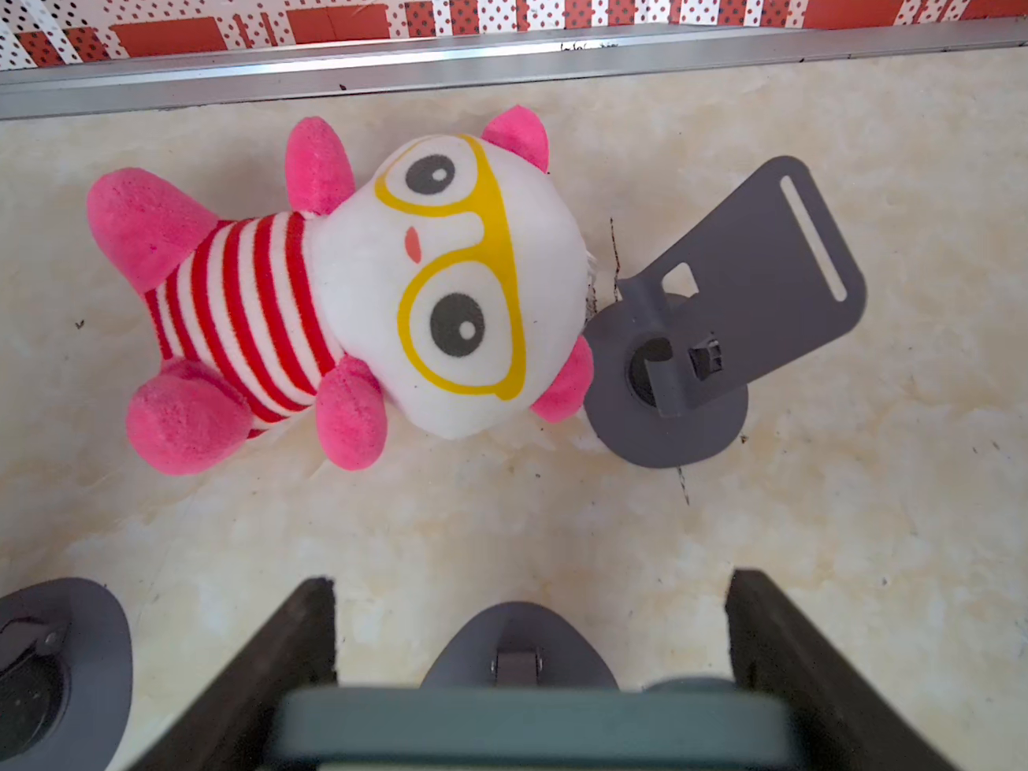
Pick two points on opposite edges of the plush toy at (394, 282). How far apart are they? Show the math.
Physical size ≈ 17.4 cm
Opposite edges: (155, 326), (584, 248)
Size in pixels = √((584 - 155)² + (326 - 248)²) = 436 px
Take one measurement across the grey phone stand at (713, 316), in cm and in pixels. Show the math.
Physical size ≈ 5.8 cm
Opposite edges: (663, 254), (762, 376)
Size in pixels = √((762 - 663)² + (376 - 254)²) = 157 px
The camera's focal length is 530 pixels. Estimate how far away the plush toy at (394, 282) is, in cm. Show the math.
Depth = focal length × physical size / size in pixels = 530 × 17.4 / 436 = 21.2 cm
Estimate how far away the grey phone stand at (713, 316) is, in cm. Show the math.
Depth = focal length × physical size / size in pixels = 530 × 5.8 / 157 = 19.6 cm
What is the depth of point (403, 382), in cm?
20.3
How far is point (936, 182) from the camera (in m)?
0.31
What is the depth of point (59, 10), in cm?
34.0
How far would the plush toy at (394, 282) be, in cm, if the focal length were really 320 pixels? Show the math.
Depth = focal length × physical size / size in pixels = 320 × 17.4 / 436 = 12.8 cm
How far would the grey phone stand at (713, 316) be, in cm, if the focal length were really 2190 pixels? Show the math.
Depth = focal length × physical size / size in pixels = 2190 × 5.8 / 157 = 80.9 cm
